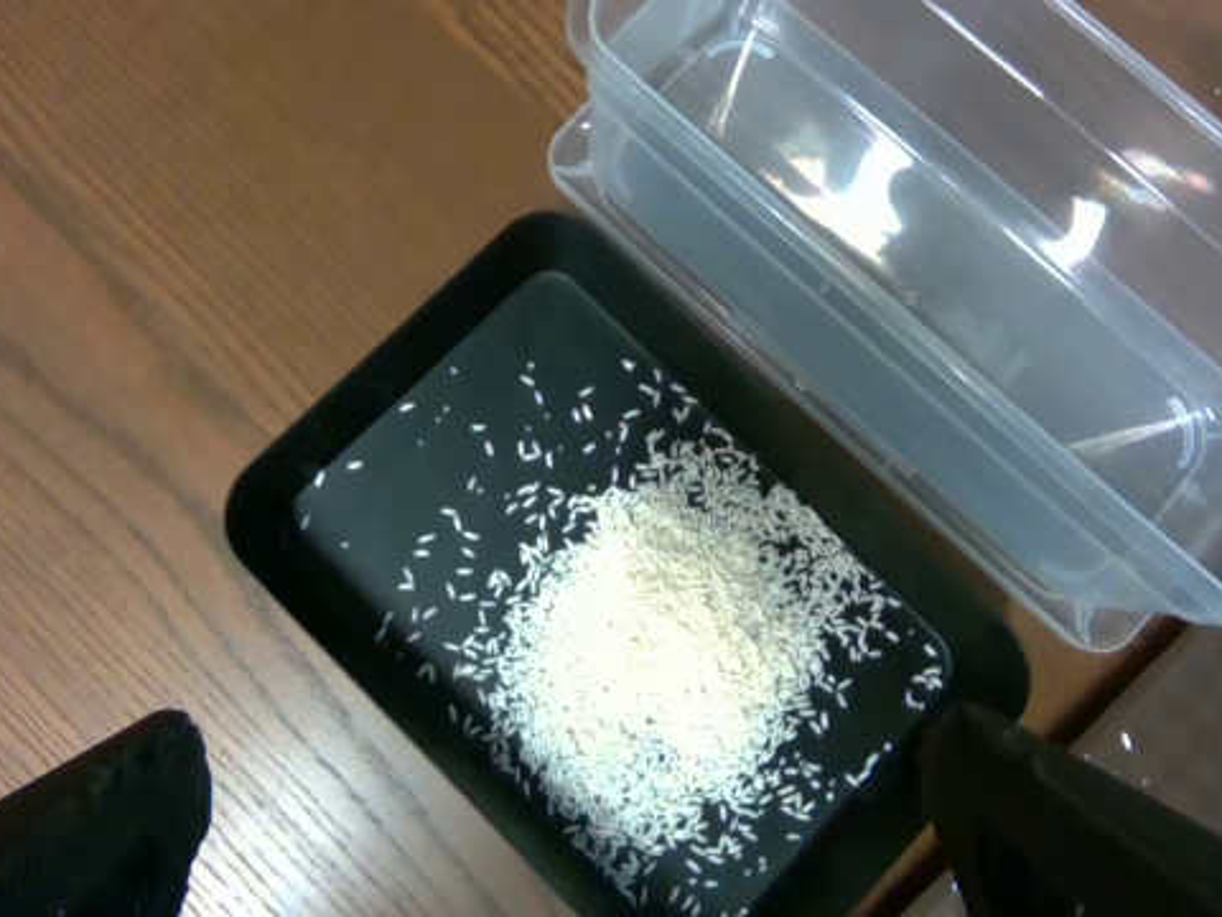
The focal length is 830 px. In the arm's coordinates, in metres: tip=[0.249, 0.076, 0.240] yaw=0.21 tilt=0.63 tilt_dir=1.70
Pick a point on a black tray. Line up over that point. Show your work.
Black tray: at (327, 564)
Spot straight below the gripper: (520, 644)
Error right in the picture ≈ -0.079 m
Error up in the picture ≈ 0.031 m
Picture right, in the arm's axes = (cos(yaw), sin(yaw)) = (cos(0.21), sin(0.21)) = (0.978, 0.208)
Picture up, in the arm's axes = (-sin(yaw), cos(yaw)) = (-0.208, 0.978)
Move = error right × picture right + error up × picture up = -0.079 × (0.978, 0.208) + 0.031 × (-0.208, 0.978) = (-0.084, 0.014) m
Goal = tip + move = (0.249, 0.076) + (-0.084, 0.014) = (0.165, 0.090) m
Distance to move = √((-0.084)² + 0.014²) = 0.085 m
Already lined up (within 0.02 m)? 0.085 ≥ 0.02, so no
